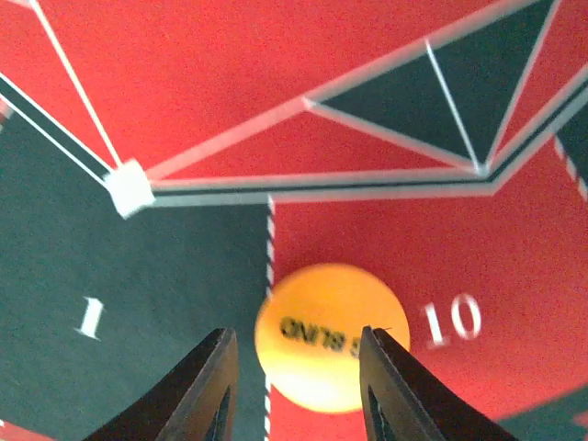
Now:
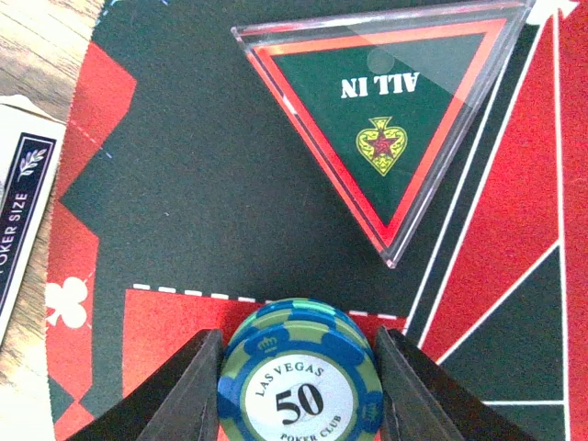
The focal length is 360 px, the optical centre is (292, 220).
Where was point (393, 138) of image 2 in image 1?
out of view
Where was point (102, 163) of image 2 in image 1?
out of view
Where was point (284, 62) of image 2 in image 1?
out of view
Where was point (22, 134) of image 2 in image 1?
out of view
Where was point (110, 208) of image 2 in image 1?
out of view
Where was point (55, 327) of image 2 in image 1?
out of view
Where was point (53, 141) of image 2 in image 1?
out of view
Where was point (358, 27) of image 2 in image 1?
out of view
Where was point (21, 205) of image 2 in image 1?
out of view
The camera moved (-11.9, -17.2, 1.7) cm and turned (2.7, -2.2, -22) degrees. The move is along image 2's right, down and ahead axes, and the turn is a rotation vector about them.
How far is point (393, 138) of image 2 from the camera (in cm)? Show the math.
In image 1: out of view, so can't triangulate
Estimated depth ≈ 8.9 cm
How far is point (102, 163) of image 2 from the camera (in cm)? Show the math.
In image 1: out of view, so can't triangulate
Estimated depth ≈ 10.1 cm
